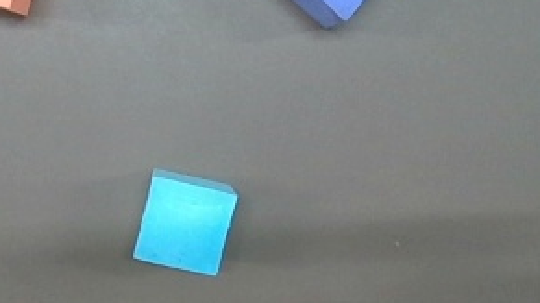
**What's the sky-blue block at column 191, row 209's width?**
~5.8 centimeters

